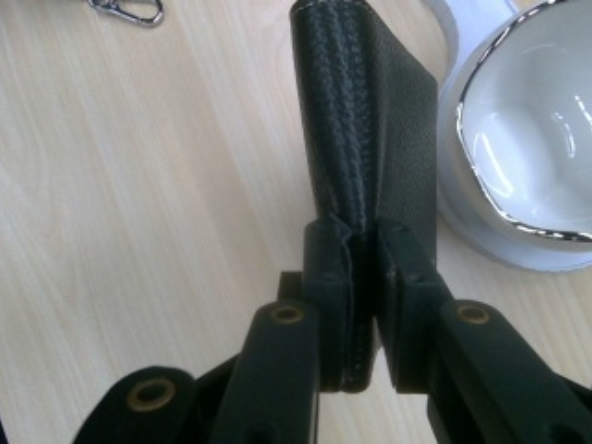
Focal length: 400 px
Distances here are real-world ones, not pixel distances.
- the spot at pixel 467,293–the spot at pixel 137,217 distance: 0.23 m.
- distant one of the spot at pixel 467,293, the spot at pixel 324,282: The spot at pixel 467,293.
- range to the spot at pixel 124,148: 0.27 m.
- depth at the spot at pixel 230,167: 0.27 m.
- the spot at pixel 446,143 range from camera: 0.24 m.
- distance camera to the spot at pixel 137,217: 0.27 m.
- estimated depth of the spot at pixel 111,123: 0.27 m.
